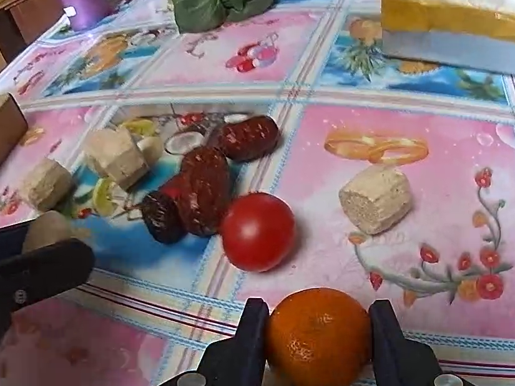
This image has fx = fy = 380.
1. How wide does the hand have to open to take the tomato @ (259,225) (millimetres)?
The tomato @ (259,225): about 30 millimetres.
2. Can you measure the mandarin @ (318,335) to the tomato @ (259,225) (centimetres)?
5.5 centimetres or so.
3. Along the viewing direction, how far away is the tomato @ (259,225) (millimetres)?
144 millimetres.
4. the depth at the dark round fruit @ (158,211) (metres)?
0.164 metres or so.
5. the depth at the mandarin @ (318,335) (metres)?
The mandarin @ (318,335) sits about 0.102 metres away.
